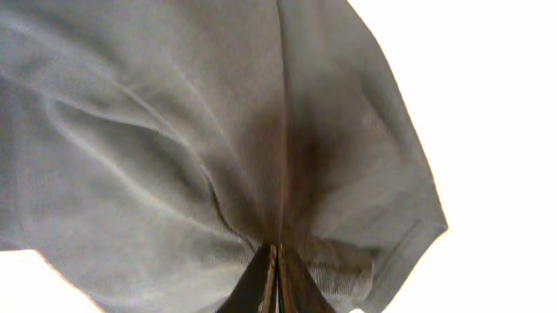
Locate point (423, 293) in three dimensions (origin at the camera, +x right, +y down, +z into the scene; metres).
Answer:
(0.116, 0.109, 0.220)

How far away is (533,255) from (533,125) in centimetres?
9.3

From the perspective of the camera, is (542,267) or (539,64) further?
(542,267)

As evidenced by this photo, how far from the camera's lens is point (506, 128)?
185 mm

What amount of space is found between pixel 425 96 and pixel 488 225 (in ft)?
0.34

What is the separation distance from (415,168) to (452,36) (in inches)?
3.51

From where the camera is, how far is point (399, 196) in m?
0.20

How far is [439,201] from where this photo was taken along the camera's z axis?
0.20m

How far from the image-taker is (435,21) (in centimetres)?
18.0

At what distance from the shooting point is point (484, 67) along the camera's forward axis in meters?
0.18

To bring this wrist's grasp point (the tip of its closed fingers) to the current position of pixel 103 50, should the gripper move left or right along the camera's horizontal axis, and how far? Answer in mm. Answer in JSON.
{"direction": "left", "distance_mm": 118}

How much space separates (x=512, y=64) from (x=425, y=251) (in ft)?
0.46

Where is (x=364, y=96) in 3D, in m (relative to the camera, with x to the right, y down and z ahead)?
(0.060, -0.041, 0.193)

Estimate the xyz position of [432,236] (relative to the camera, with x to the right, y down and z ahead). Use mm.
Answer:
(117, 61, 208)

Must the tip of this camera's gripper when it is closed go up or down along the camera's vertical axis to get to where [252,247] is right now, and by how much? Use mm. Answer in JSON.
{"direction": "down", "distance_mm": 34}

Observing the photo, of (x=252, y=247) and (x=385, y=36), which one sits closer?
(x=385, y=36)

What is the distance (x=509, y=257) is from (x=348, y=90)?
6.65 inches

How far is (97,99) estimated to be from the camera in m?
0.20

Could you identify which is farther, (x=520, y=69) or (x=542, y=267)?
(x=542, y=267)

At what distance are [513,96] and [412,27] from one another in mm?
80

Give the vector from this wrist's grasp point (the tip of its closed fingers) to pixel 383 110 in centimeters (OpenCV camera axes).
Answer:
(7.4, -6.6, 9.9)

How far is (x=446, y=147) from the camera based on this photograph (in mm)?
194

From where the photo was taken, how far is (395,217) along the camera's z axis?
0.21 m

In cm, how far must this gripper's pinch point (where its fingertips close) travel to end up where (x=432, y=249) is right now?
17.0

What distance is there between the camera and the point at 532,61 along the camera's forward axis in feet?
0.57
